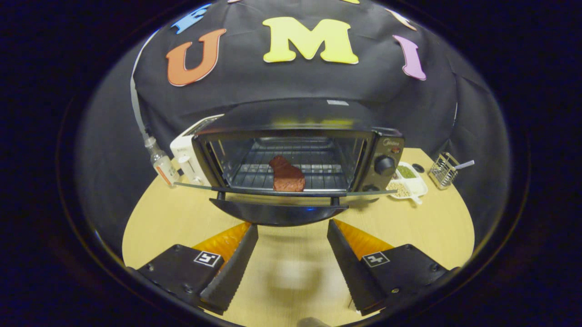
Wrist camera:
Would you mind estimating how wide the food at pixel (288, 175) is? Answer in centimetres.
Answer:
5.8 centimetres or so.
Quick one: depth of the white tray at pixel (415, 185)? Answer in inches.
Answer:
I'd estimate 12.1 inches.
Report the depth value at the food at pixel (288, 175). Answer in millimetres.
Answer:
Maybe 286 millimetres.
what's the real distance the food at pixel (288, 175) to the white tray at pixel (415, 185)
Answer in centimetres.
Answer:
Looks like 36.0 centimetres.
